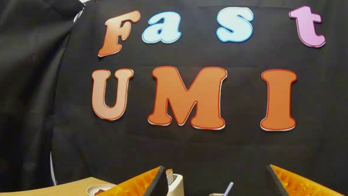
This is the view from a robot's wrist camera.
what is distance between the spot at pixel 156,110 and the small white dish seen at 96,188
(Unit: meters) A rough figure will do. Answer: 0.50m
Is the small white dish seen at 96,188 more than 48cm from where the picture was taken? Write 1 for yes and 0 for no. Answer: 1
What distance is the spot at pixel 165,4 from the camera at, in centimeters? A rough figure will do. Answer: 103cm
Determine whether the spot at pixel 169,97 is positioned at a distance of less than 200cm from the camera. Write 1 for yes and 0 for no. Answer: 1
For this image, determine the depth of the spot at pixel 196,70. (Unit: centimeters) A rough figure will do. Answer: 84cm
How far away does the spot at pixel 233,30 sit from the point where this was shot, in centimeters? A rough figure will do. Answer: 84cm
